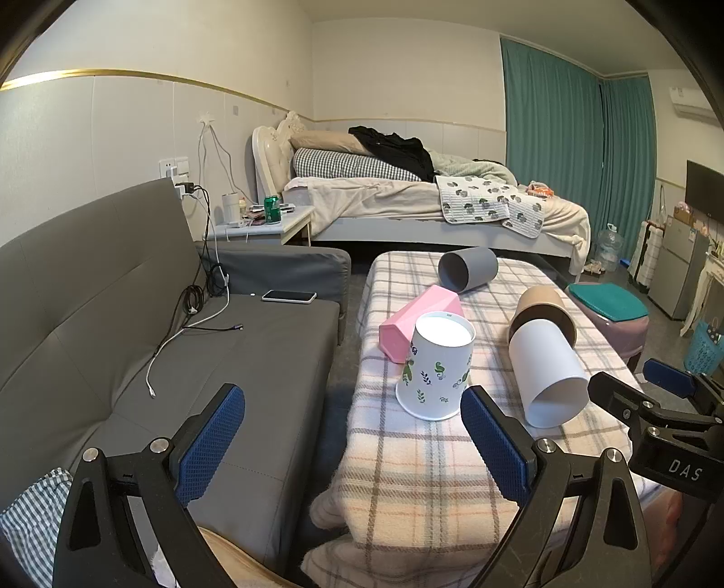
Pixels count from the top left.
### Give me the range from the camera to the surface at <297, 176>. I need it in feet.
The surface at <297, 176> lies at roughly 5.3 ft from the camera.

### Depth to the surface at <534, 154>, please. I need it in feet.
From the look of it, the surface at <534, 154> is 7.5 ft from the camera.

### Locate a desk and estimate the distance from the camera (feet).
<435, 471>, 0.6 ft

